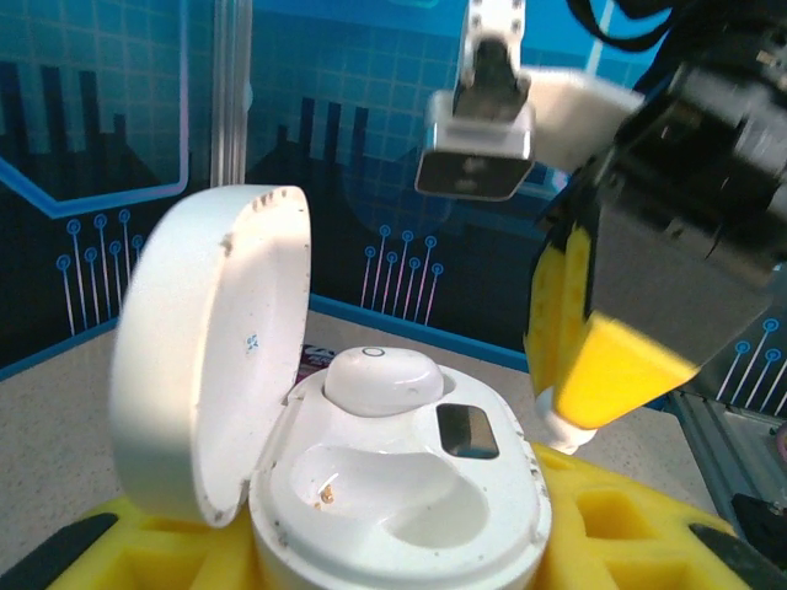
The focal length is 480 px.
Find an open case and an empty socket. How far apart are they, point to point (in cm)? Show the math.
Open case: at (406, 516), depth ≈ 5.7 cm
Empty socket: at (369, 486), depth ≈ 6.1 cm
Offset across the image ≈ 0.5 cm
Depth offset = 6.1 - 5.7 = 0.4 cm
Distance = sqrt(offset across the image^2 + depth offset^2) = sqrt(0.5^2 + 0.4^2) = 0.6 cm
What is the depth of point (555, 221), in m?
0.197
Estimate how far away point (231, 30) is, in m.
0.683
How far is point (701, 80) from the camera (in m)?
0.134
